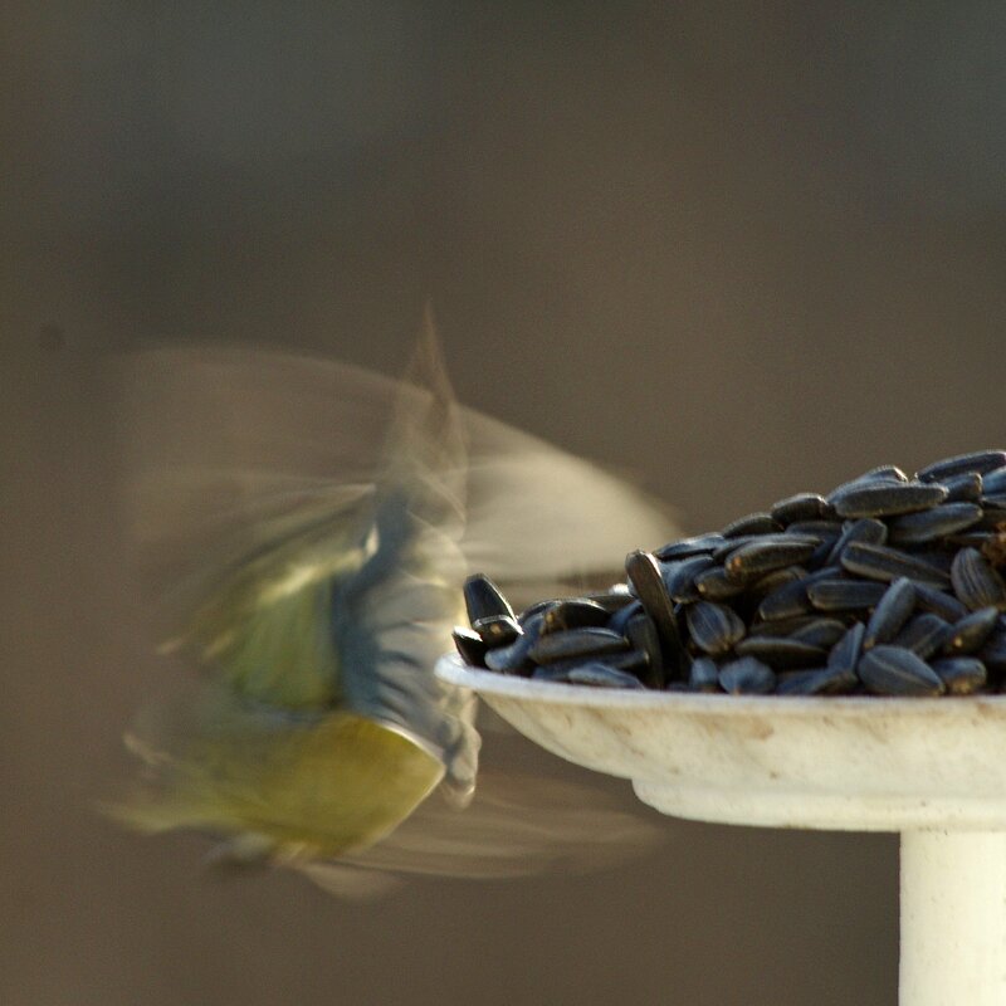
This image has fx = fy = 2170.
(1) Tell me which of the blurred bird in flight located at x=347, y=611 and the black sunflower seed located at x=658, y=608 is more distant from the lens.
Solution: The blurred bird in flight
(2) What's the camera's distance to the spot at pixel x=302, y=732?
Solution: Roughly 264mm
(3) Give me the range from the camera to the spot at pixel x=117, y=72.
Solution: Roughly 293mm
